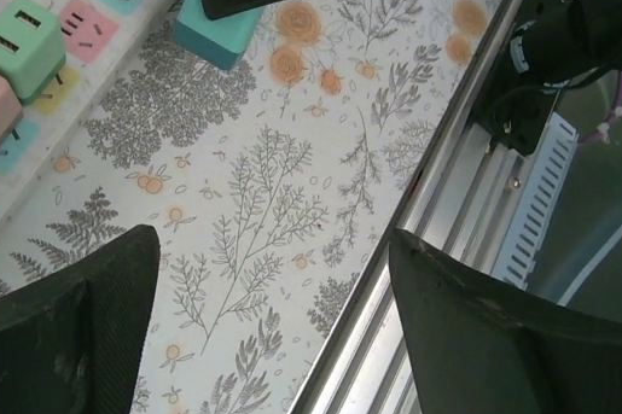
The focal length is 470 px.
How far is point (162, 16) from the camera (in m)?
0.339
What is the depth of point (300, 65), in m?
0.377
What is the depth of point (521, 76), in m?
0.438
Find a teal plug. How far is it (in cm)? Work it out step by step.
Pixel: (22, 44)
Edge pixels: (1, 74), (54, 15)
Size in the image = sqrt((54 - 1)^2 + (74 - 15)^2) = 79 px
Actual size ≈ 4.1 cm
Distance = focal length * actual size / size in the image = 470 * 4.1 / 79 = 24.4 cm
